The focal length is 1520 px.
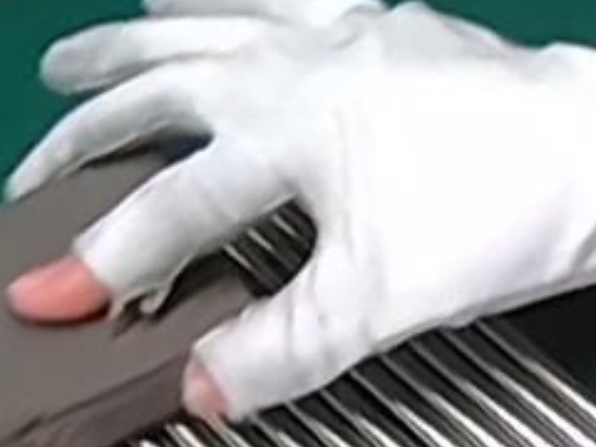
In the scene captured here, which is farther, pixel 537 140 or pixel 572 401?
pixel 572 401

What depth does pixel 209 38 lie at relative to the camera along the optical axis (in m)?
0.376

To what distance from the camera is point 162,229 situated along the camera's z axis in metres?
0.334

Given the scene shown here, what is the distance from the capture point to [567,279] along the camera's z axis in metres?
0.324

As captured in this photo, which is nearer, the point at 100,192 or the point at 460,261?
the point at 460,261

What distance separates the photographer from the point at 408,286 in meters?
0.325

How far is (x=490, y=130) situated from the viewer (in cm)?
32.0

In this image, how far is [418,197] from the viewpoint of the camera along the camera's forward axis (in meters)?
0.323

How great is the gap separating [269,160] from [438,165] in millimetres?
37

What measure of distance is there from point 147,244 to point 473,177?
0.235ft

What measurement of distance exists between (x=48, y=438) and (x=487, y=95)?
119 mm

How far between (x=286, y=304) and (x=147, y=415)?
0.146ft

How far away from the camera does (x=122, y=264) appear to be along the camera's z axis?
0.335 m

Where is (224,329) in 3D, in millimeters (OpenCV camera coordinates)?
(-16, 23, 337)

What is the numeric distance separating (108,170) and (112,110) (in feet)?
0.048

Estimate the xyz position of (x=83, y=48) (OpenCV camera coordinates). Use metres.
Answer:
(-0.053, -0.043, 0.383)

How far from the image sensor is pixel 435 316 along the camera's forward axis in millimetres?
326

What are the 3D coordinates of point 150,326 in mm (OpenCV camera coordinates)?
(-32, 23, 344)

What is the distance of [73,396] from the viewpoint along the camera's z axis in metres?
0.335
